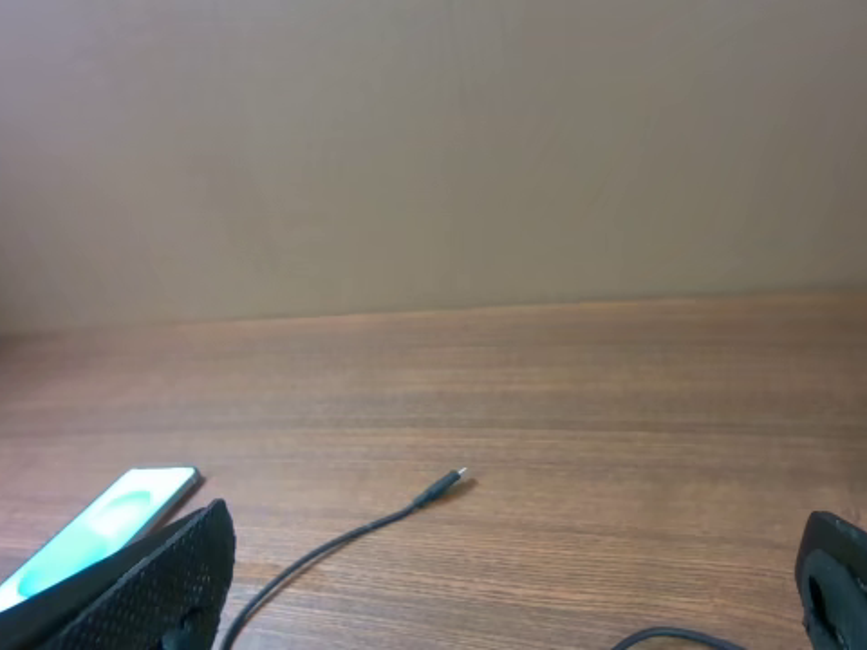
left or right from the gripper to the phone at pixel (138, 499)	Left
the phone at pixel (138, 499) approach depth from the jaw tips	259mm
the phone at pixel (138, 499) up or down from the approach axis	Down
